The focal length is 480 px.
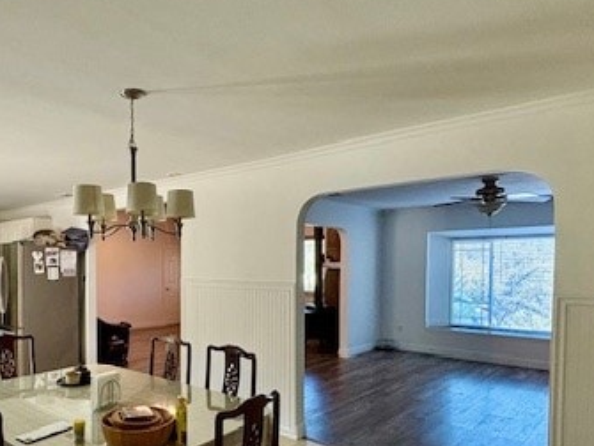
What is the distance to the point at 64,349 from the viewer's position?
5.58 metres

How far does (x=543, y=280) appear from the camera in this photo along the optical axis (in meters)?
7.75

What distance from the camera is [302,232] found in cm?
425

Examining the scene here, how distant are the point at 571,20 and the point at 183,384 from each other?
245 centimetres

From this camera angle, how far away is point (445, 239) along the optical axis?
842cm

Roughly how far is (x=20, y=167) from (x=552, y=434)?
174 inches

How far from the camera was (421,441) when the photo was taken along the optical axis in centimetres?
410

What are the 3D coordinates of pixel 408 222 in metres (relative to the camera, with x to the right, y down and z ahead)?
(1.70, 0.06, 8.48)

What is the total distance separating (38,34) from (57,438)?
5.42 feet

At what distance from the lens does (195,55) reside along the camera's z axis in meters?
2.14

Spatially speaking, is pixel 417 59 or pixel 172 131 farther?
pixel 172 131

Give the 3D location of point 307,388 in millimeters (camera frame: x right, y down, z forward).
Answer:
(92, 1967, 5603)

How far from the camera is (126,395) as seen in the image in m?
2.53

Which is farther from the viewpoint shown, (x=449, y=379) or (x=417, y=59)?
(x=449, y=379)

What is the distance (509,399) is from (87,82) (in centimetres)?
536

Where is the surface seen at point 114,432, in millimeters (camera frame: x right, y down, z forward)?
(-717, 829, 1707)

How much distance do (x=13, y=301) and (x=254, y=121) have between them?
4168mm

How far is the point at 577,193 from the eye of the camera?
3.09 m

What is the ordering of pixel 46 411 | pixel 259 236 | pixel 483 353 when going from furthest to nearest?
pixel 483 353, pixel 259 236, pixel 46 411

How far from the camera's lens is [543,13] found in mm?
2095

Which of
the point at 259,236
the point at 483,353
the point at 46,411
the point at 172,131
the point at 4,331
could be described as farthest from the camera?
the point at 483,353

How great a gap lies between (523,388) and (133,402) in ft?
17.1

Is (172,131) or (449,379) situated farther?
(449,379)
